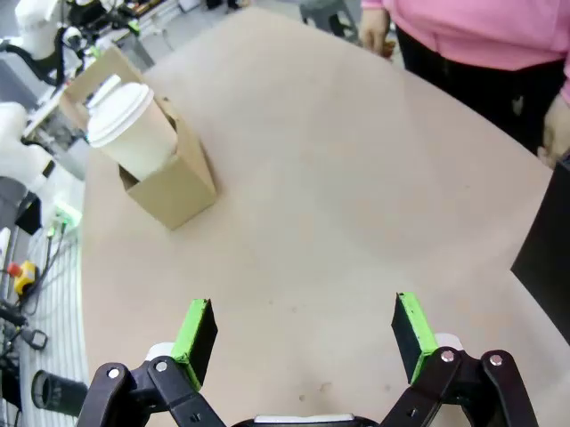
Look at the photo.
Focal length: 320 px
[INFO] far object the spot at pixel (x=396, y=414) vs the spot at pixel (x=67, y=220): spot at pixel (x=67, y=220)
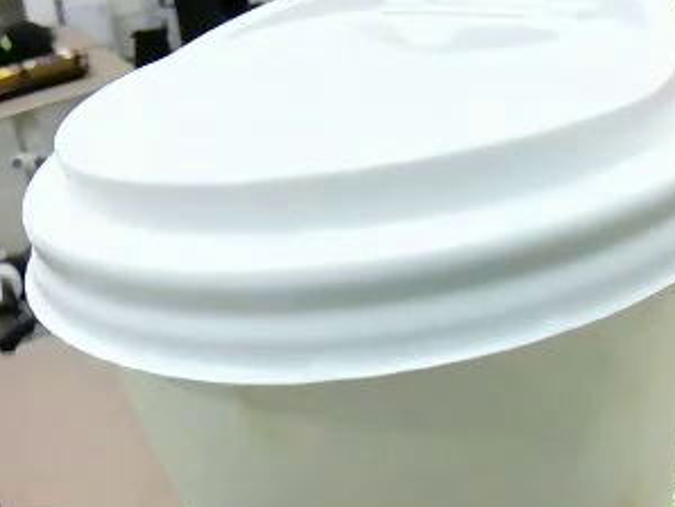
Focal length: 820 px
[INFO] far object the spot at pixel (x=449, y=324) vs the spot at pixel (x=123, y=37): spot at pixel (x=123, y=37)
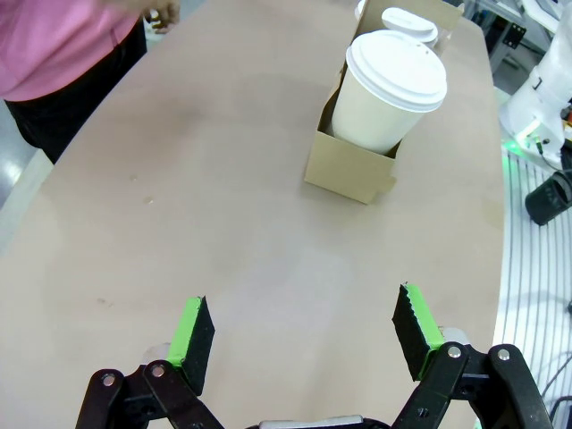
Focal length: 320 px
[INFO] far object the spot at pixel (x=436, y=329) vs the spot at pixel (x=502, y=109): spot at pixel (x=502, y=109)
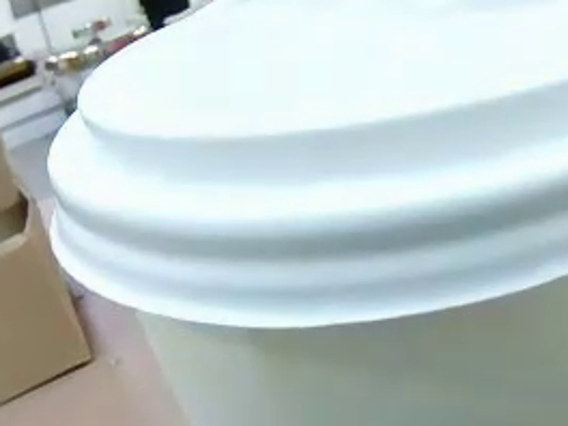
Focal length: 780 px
[INFO] far object the spot at pixel (x=63, y=291) vs the spot at pixel (x=498, y=272): spot at pixel (x=63, y=291)
